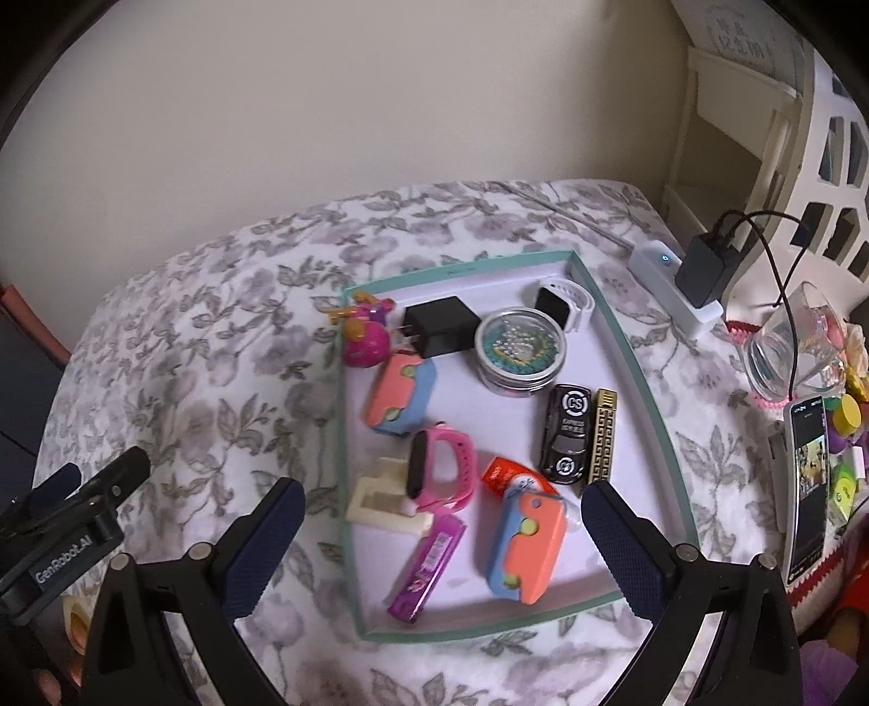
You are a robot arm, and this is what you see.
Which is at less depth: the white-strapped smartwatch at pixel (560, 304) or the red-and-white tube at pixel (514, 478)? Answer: red-and-white tube
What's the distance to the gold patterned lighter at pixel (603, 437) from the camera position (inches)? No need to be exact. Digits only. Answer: 8
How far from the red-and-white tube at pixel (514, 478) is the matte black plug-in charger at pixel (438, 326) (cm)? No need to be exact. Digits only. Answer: 12
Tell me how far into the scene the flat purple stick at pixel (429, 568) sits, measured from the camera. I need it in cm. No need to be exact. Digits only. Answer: 19
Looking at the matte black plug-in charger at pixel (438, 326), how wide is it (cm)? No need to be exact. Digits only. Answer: 6
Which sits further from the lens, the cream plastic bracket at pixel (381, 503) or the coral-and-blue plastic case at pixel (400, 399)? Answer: coral-and-blue plastic case
